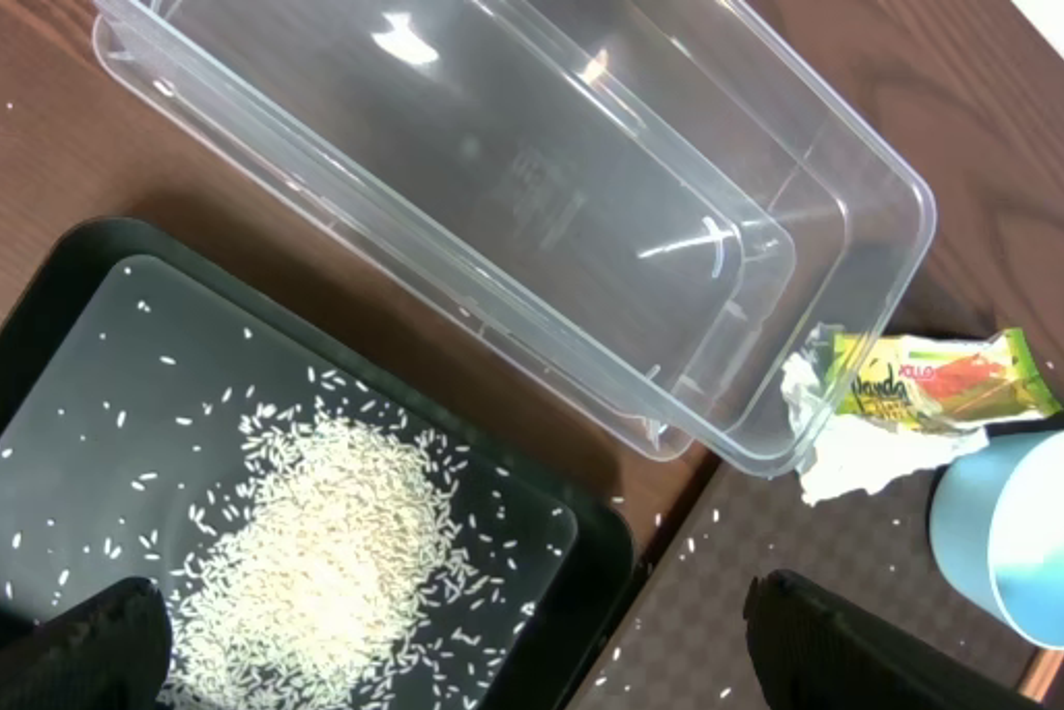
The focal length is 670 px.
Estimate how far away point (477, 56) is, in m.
0.309
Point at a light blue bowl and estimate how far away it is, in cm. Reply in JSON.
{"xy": [996, 495], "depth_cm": 34.8}
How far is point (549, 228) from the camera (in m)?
0.322
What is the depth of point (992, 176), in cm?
39.3
